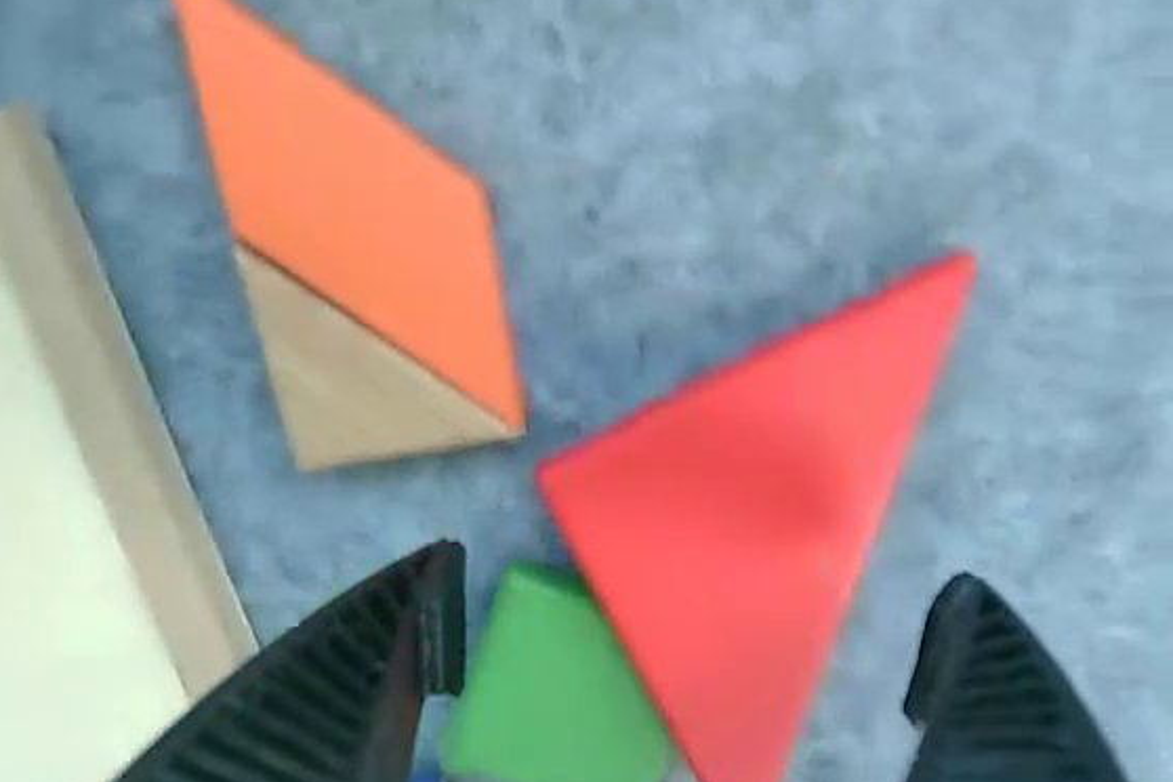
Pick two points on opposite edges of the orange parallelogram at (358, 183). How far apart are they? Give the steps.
Actual span ≈ 2.5 cm
Opposite edges: (292, 271), (401, 127)
Span in pixels = √((401 - 292)² + (271 - 127)²) = 181 px
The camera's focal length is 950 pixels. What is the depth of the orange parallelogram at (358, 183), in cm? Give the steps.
Distance from the camera = focal length · actual span / span in pixels = 950 · 2.5 / 181 = 13.1 cm
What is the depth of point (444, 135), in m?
0.135
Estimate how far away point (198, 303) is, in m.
0.145
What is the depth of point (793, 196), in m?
0.133
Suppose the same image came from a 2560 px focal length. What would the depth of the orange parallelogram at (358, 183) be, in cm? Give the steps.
Distance from the camera = focal length · actual span / span in pixels = 2560 · 2.5 / 181 = 35.4 cm
